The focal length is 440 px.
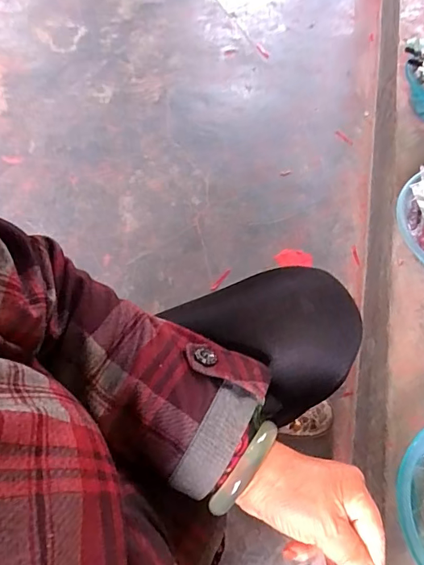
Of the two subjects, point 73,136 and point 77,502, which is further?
point 73,136

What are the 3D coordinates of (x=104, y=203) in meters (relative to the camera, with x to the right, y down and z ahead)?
(-0.237, -0.176, 1.020)

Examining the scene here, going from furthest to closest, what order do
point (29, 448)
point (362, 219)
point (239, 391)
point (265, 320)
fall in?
point (362, 219)
point (265, 320)
point (239, 391)
point (29, 448)

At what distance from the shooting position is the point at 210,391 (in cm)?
31.1

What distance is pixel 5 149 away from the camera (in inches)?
45.95

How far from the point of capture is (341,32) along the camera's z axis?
1.277 meters

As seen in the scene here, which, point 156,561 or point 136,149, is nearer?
point 156,561

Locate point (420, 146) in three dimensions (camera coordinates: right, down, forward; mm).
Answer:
(399, -258, 816)

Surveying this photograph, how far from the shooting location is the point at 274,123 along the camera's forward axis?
1.121 metres

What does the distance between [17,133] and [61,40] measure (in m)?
0.414

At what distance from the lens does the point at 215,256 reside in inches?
37.23

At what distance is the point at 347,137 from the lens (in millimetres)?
1079

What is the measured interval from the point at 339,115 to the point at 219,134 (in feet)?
1.029

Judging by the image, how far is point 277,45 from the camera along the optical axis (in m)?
1.241

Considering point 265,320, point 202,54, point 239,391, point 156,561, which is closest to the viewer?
point 156,561

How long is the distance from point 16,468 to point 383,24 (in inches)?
55.29

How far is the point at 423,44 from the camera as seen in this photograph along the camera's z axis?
0.819m

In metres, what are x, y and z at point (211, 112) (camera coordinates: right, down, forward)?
(0.002, -0.426, 1.131)

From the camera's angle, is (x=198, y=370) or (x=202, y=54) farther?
(x=202, y=54)

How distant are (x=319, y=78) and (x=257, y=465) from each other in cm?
113.8

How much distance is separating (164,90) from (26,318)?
1.074 meters

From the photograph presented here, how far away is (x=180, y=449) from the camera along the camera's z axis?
0.294m

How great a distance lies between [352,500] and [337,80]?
3.793 ft
